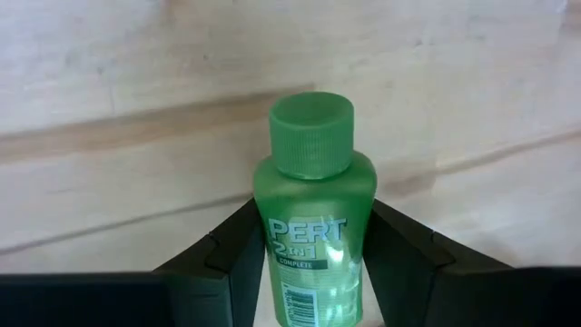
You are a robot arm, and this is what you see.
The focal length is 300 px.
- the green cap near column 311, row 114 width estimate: 2.3cm.
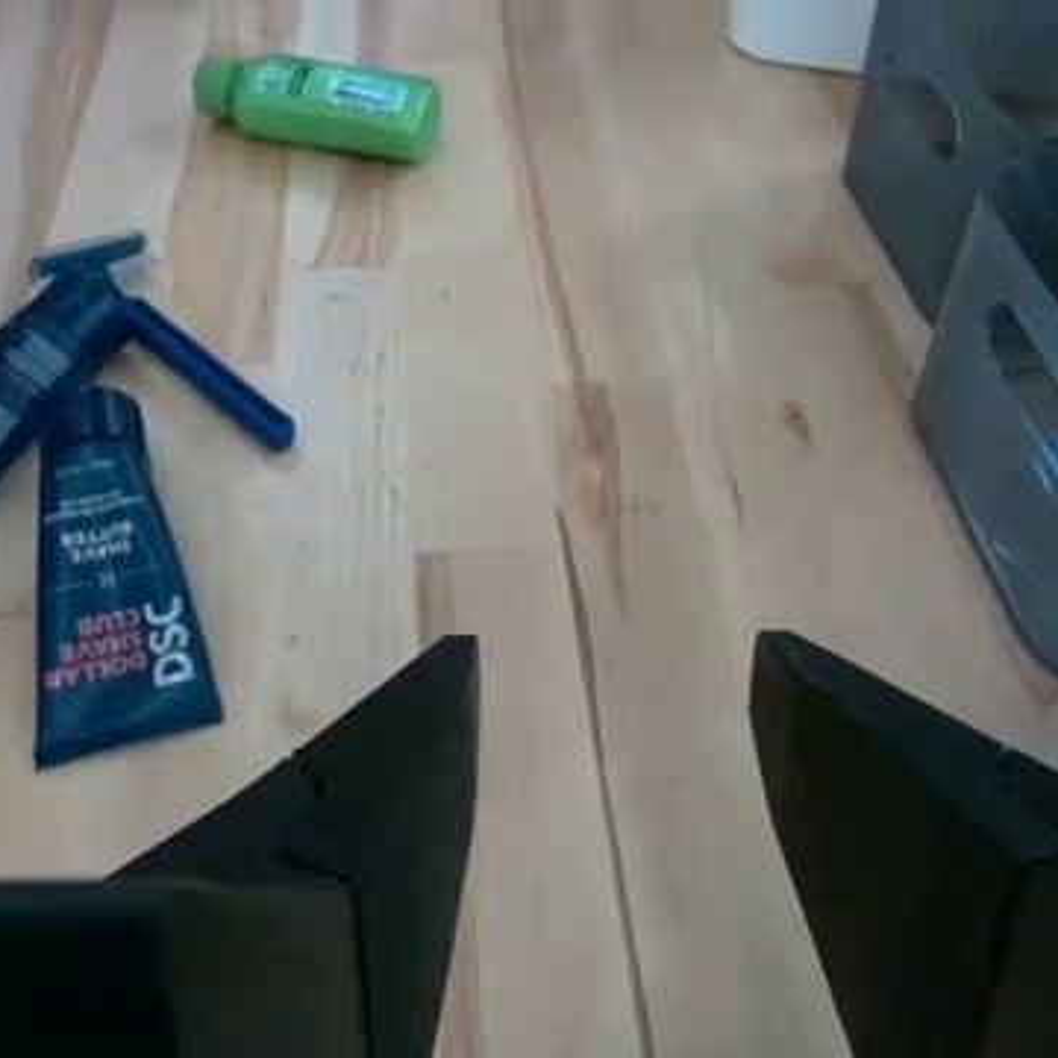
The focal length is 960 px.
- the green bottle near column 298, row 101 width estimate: 3.3cm.
